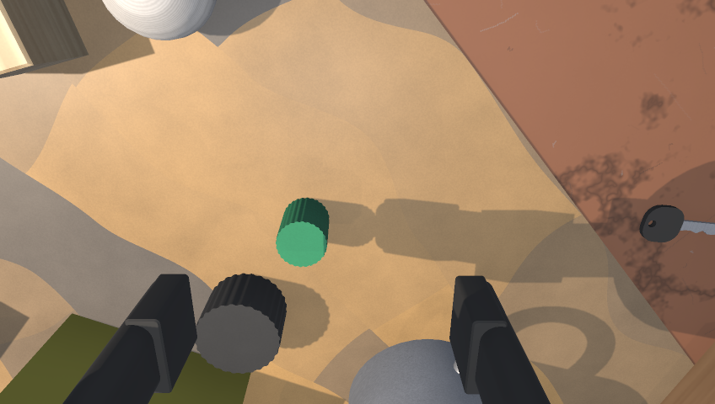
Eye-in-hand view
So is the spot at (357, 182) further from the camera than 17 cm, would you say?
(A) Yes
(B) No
A
